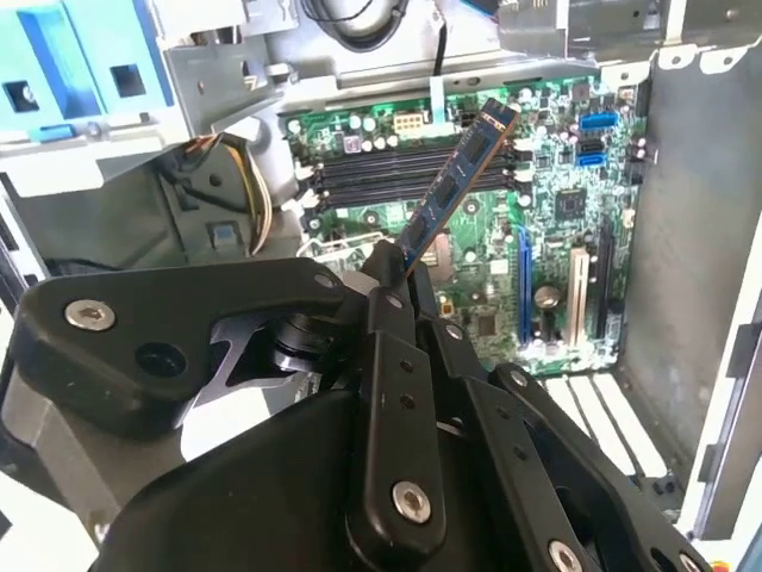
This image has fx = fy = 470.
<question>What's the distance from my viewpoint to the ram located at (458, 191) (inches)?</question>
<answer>5.4 in</answer>
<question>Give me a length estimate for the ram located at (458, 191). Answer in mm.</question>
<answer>52 mm</answer>
